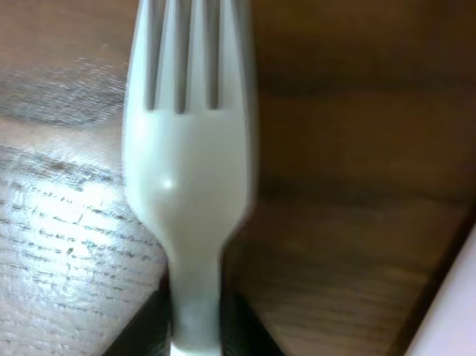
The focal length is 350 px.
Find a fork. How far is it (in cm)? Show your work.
Pixel: (189, 176)
Opposite edges: (126, 190), (251, 190)
Size in the image = 251 - 126 = 125 px
Physical size ≈ 3.0 cm
Distance = focal length · physical size / size in the image = 350 · 3.0 / 125 = 8.4 cm
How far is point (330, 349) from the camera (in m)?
0.101
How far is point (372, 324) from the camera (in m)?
0.096
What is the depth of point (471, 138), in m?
0.076
